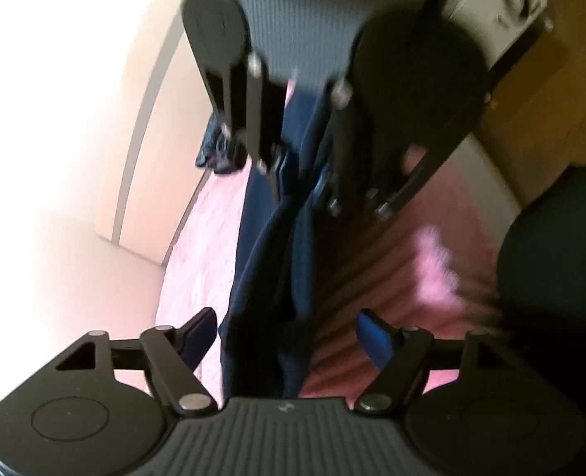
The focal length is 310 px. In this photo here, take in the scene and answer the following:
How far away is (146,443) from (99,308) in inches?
70.39

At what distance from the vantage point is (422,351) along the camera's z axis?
86mm

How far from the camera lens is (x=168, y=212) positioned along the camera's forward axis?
4.858ft

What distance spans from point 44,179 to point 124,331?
1.010 metres

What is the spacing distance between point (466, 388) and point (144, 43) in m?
1.153

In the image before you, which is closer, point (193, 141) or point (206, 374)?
point (206, 374)

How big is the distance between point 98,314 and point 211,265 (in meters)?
1.193

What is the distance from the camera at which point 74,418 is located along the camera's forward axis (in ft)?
0.153

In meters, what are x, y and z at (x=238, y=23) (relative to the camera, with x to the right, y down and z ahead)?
(-0.022, -0.090, 0.107)

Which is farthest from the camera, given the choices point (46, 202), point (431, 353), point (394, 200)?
point (46, 202)

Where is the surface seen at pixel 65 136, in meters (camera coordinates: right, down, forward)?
(-1.087, -0.508, 1.156)

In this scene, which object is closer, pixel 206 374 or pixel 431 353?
pixel 431 353

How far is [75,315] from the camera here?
4.452 ft

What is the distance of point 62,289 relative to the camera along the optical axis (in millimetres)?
1377

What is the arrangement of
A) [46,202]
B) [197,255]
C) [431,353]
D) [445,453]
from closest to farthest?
[445,453] → [431,353] → [197,255] → [46,202]

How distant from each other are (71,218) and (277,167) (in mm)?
1963

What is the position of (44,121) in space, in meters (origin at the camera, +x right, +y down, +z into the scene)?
(-1.207, -0.597, 1.083)

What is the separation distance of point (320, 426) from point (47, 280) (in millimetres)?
1894

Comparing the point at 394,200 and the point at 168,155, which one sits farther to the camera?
the point at 168,155

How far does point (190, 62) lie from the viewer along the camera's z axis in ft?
2.855

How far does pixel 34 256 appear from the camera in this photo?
134.4 cm

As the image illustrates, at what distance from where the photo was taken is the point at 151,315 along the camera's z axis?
161.9 cm

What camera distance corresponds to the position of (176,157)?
1200mm
